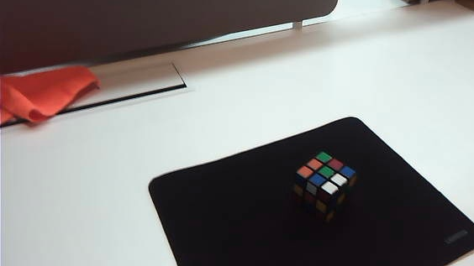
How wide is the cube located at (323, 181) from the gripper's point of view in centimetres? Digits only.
7.1
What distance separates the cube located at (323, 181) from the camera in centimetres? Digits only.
47.0
